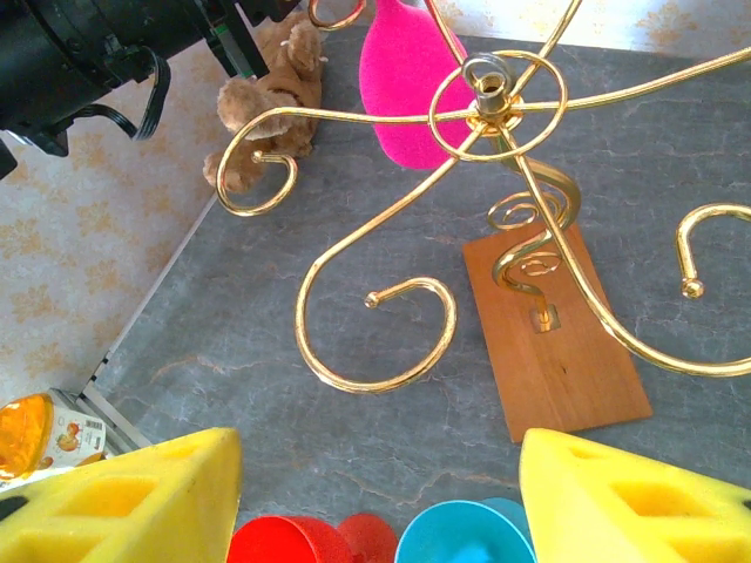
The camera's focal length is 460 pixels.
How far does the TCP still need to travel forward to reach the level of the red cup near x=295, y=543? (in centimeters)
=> 15.9 cm
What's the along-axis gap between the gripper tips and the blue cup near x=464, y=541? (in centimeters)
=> 15.3 cm
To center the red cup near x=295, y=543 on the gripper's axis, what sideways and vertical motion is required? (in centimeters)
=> left 6.7 cm; down 26.8 cm
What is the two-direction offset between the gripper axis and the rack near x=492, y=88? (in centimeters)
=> right 4.6 cm; up 6.0 cm
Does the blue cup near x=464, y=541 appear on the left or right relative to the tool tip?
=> right
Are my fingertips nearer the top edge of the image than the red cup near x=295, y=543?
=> yes
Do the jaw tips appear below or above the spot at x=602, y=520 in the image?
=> above
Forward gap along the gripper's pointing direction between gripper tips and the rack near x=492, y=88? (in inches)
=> 5.3 in
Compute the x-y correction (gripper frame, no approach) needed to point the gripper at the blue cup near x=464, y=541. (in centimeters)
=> right 6.3 cm; down 25.6 cm
